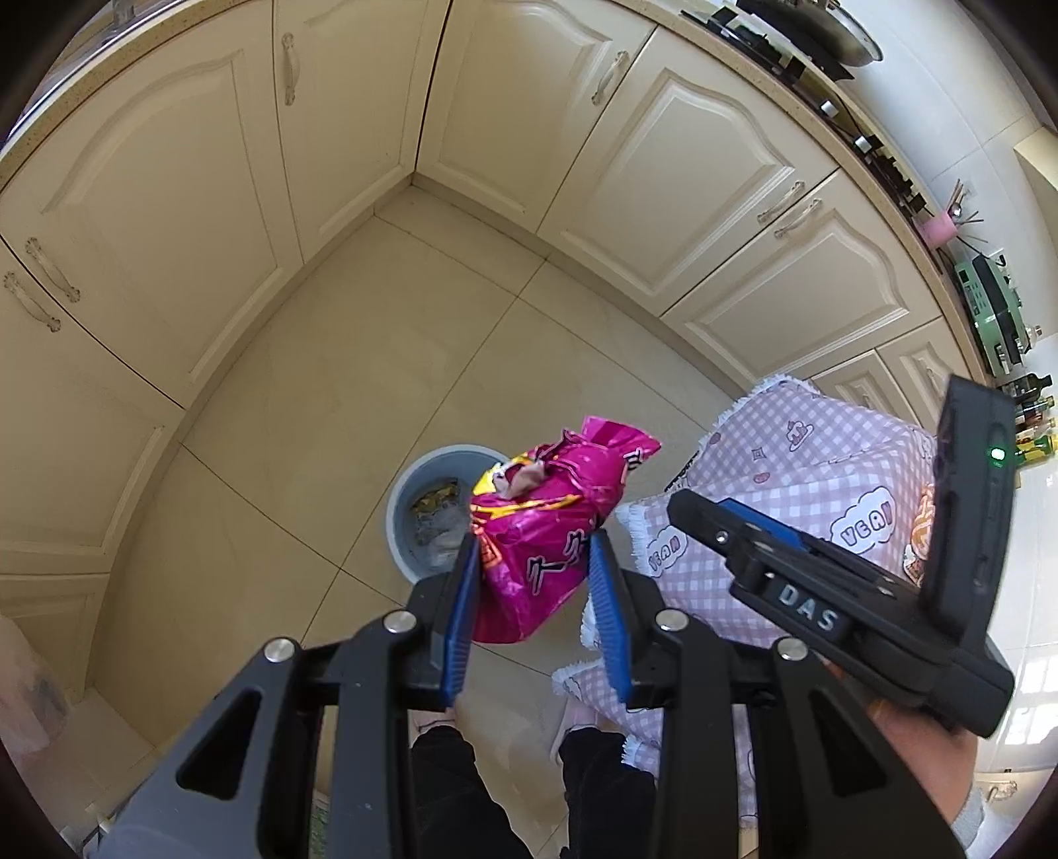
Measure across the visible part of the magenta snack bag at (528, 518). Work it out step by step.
Real size ≈ 4.0 cm
Opposite edges: (474, 487), (585, 551)
Size in the image = √((585 − 474)² + (551 − 487)²) = 128 px
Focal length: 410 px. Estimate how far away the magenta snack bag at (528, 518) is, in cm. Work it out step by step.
Depth = focal length × real size ÷ size in the image = 410 × 4.0 ÷ 128 = 12.8 cm
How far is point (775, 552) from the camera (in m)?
0.114
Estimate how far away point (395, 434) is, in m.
0.855
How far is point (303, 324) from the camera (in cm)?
83.9
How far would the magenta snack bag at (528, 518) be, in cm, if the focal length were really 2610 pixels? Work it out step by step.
Depth = focal length × real size ÷ size in the image = 2610 × 4.0 ÷ 128 = 81.6 cm
